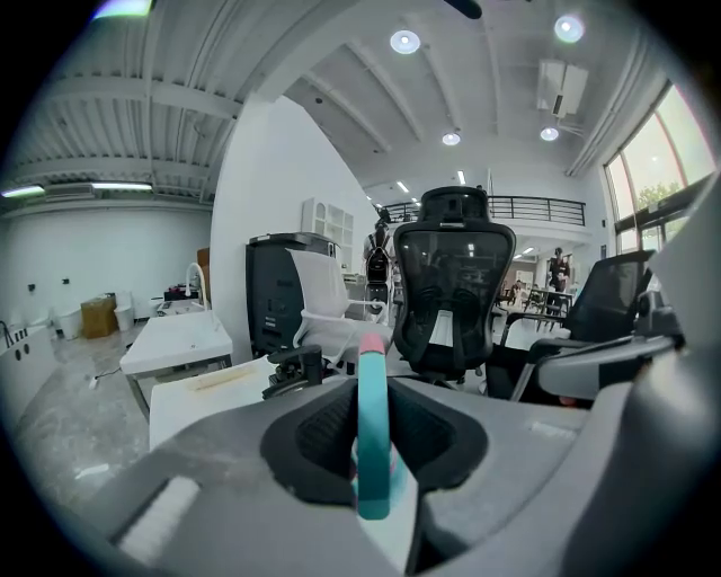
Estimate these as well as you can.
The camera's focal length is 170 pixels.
Which is closer to the camera if you compare point x=206, y=254 and point x=228, y=250?
Answer: point x=228, y=250
Point x=483, y=175 is less than 200 cm from camera, true? True or false?
Answer: false
Tell me the distance between the camera and point x=362, y=291. Report lengths in cm.
Answer: about 230.3 cm
Could you tell me how far apart point x=464, y=239 and point x=234, y=284 really are? Report lengths in cm.
Answer: about 151.2 cm
Estimate the true distance between point x=236, y=287 and point x=206, y=254. Report lengths in cm.
Answer: about 89.5 cm
Tell me the distance between the camera and point x=464, y=239. Report lengths in cm.
Answer: about 60.7 cm
Point x=234, y=284 — depth? Report lengths in cm.
Answer: about 113.9 cm
What's the depth of point x=236, y=287 in this frame? Report lengths in cm.
Answer: about 114.8 cm
